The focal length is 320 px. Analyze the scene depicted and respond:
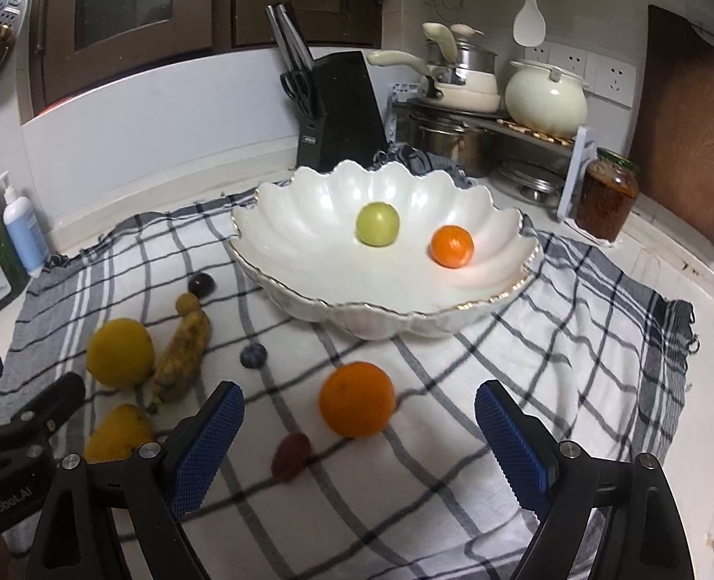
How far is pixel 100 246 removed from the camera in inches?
13.89

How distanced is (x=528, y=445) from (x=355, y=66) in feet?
1.82

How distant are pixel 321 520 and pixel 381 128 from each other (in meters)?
0.59

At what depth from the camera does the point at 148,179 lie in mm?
440

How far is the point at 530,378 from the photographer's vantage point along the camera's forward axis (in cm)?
21.8

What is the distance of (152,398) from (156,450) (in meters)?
0.14

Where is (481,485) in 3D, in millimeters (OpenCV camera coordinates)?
(77, 120, 157)

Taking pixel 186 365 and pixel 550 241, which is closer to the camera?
pixel 186 365

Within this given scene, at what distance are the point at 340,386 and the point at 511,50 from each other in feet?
2.47

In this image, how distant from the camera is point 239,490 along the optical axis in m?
0.15

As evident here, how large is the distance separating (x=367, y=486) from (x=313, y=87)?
0.51 m

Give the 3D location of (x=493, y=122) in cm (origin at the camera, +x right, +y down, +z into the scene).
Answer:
(24.0, -29.5, 46.4)

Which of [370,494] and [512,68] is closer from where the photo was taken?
[370,494]

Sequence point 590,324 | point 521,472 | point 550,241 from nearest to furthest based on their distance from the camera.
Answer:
point 521,472 → point 590,324 → point 550,241

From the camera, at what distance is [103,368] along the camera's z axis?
17.1 cm

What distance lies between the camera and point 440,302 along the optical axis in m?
0.27

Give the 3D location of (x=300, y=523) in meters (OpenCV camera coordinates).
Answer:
(-0.032, 0.131, 0.140)

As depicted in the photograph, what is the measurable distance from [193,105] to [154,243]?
0.26 m

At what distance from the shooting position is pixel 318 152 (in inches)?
19.71

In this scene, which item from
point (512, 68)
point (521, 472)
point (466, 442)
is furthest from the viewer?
point (512, 68)

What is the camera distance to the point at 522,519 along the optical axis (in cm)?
14.0

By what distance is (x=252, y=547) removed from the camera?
125 millimetres

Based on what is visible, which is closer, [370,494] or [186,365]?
[370,494]
